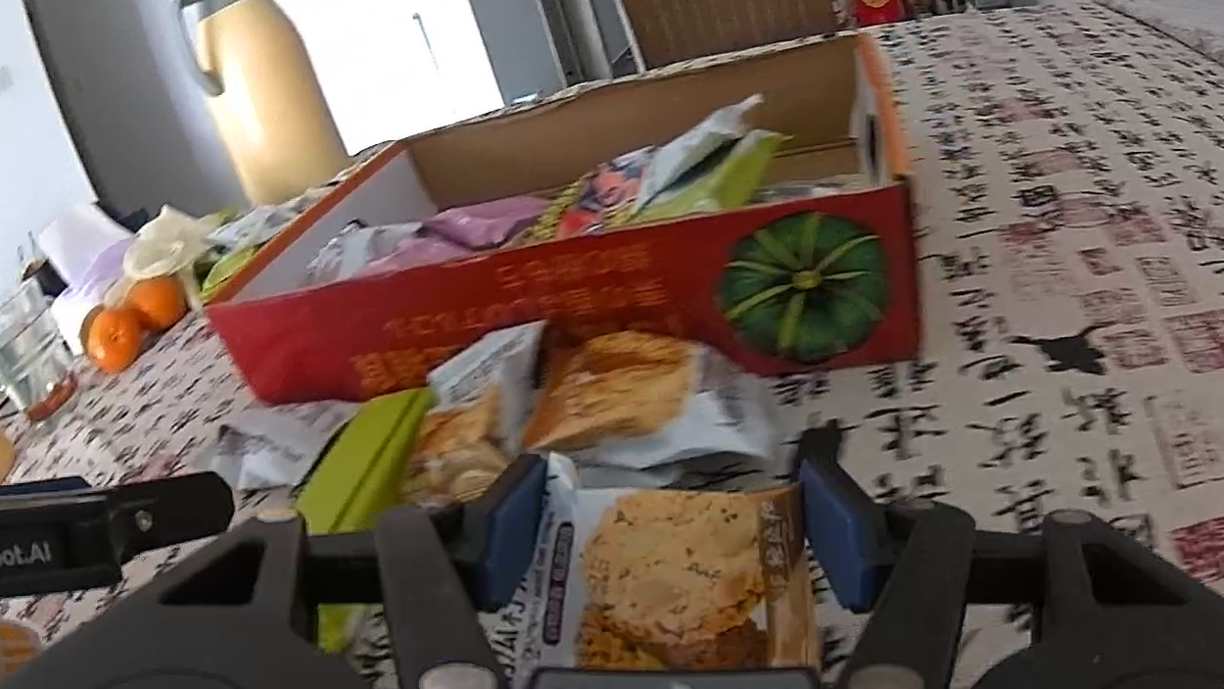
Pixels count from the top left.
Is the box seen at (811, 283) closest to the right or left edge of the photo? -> right
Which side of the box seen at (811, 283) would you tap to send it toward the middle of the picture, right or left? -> right
